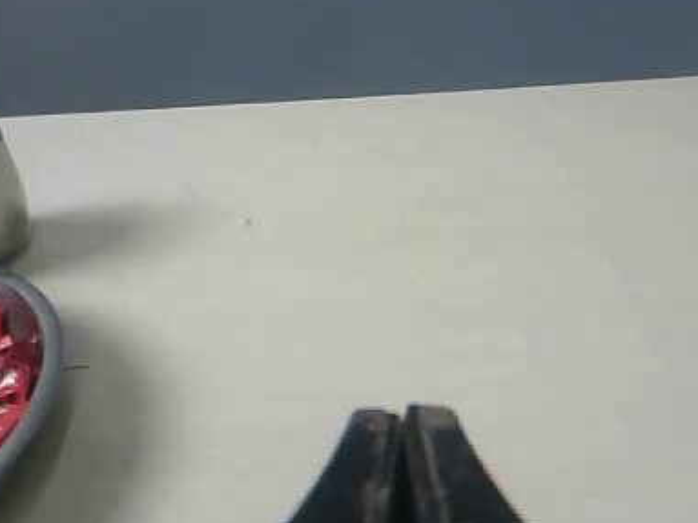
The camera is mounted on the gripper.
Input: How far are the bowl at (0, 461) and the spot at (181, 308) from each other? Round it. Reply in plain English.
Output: It comes to 15 centimeters.
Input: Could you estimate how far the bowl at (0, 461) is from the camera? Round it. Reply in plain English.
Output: I'd say 34 centimeters.
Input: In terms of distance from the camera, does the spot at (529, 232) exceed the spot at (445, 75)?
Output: no
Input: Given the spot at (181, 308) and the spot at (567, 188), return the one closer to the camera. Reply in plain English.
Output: I'd say the spot at (181, 308).
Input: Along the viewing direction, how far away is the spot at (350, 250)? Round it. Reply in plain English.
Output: Looks like 50 centimeters.
